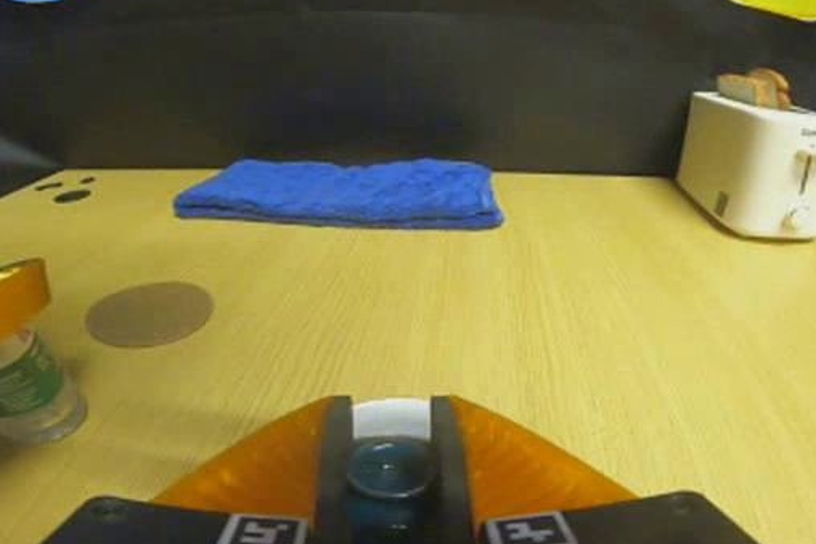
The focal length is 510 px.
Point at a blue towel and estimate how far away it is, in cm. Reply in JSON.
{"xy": [418, 193], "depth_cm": 58.9}
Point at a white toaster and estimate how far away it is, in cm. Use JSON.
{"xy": [760, 161], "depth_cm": 44.3}
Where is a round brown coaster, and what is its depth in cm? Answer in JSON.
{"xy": [153, 313], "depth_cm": 37.8}
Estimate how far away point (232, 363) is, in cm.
32.1
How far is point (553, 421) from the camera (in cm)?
26.0
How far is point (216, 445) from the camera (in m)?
0.245
